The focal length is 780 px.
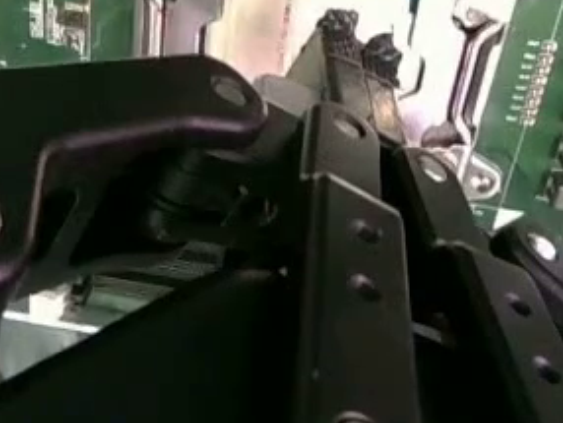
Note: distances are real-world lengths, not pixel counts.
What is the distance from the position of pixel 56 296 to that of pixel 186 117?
0.408 feet

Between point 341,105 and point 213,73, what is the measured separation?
0.023m

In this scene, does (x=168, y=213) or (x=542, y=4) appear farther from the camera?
(x=542, y=4)

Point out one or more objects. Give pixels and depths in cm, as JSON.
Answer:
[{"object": "chip", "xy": [268, 18], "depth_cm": 17.0}]

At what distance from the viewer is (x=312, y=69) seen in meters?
0.146

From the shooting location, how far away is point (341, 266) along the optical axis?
0.084 meters

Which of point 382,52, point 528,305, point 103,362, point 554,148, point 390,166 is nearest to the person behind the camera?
point 103,362

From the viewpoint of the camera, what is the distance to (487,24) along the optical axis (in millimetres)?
170

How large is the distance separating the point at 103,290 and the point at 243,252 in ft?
0.396

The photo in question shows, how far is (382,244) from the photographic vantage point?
92mm

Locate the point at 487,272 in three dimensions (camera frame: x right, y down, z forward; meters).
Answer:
(0.025, 0.007, 0.098)

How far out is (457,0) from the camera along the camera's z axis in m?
0.168

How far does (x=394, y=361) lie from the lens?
7.5cm

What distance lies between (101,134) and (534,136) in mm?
127

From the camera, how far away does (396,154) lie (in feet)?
0.413

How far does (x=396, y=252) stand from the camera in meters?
0.092

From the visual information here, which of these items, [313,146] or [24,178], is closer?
[24,178]

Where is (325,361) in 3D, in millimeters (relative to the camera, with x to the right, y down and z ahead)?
(4, 13, 71)
